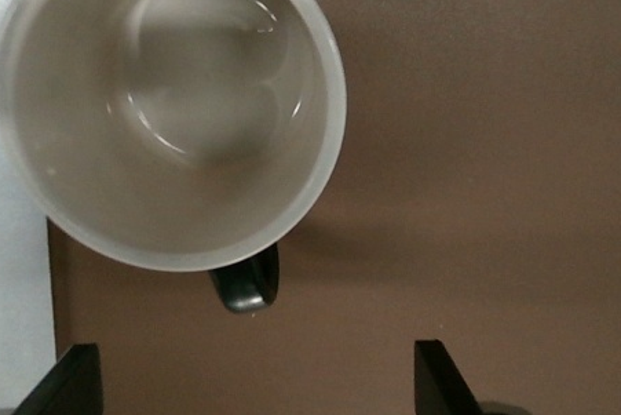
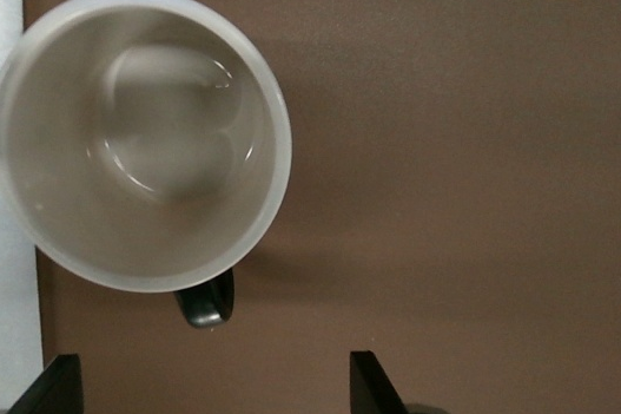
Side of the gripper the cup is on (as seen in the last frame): left
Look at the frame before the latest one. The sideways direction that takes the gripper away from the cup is right.
